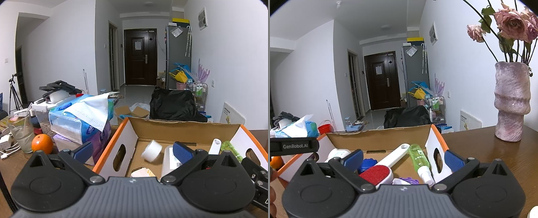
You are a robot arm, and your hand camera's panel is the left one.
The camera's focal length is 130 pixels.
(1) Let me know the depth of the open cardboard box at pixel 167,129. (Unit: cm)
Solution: 31 centimetres
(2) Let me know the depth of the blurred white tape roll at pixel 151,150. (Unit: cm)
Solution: 26 centimetres
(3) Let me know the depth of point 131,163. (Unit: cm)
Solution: 27 centimetres
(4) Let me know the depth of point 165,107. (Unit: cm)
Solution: 132 centimetres
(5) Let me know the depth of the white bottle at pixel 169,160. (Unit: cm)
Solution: 18 centimetres
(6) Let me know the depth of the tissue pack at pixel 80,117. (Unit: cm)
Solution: 23 centimetres
